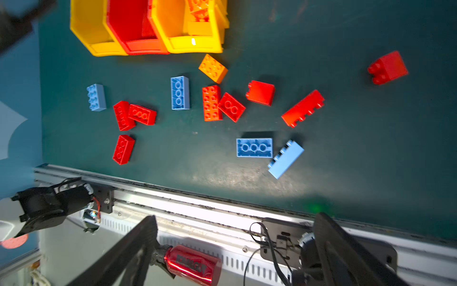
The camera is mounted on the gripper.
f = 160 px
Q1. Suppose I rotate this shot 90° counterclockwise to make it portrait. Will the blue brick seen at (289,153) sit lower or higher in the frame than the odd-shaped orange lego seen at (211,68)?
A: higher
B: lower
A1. A

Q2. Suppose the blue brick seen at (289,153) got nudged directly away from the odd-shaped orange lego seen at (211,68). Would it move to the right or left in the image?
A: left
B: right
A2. B

